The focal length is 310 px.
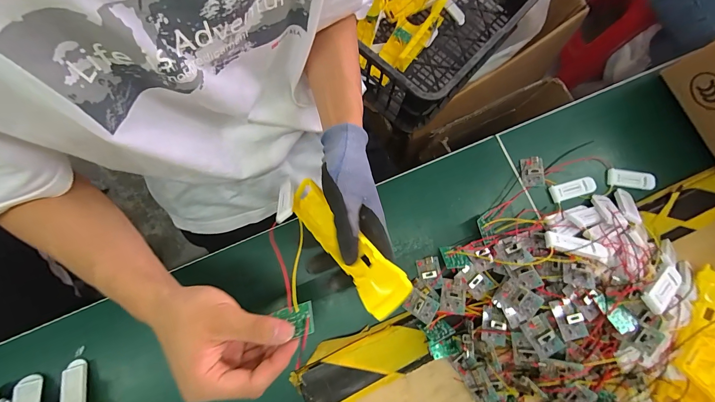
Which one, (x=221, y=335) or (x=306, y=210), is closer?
(x=221, y=335)

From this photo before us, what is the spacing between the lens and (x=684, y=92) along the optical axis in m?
0.395

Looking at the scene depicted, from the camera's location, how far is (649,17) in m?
0.877

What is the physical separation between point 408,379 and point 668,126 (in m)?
0.462

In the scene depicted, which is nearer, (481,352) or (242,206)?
(481,352)

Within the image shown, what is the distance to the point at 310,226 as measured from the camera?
340mm

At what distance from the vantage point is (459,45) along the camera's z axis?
67.5cm

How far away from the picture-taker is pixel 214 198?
0.453 meters

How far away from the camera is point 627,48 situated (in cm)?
98.8

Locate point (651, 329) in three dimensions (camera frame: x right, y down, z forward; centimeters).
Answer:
(27.3, 11.9, 28.8)

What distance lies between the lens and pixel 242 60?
0.323 meters

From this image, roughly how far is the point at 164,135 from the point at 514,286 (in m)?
0.384

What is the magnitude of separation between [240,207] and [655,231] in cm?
54.1

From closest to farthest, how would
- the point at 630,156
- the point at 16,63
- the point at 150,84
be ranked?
the point at 16,63 < the point at 150,84 < the point at 630,156

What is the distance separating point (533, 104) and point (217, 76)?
0.658 meters

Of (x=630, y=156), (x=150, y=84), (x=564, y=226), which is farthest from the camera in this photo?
(x=630, y=156)

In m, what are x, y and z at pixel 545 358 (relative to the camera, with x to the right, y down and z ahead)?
(0.180, 0.151, 0.298)

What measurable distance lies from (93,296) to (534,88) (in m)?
0.984

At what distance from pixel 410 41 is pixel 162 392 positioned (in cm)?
67.8

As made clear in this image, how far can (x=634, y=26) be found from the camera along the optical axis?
914 mm

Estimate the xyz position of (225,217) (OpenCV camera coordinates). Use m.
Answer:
(-0.209, 0.026, 0.494)

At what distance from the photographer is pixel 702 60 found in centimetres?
36.3

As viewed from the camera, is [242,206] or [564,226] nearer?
[564,226]
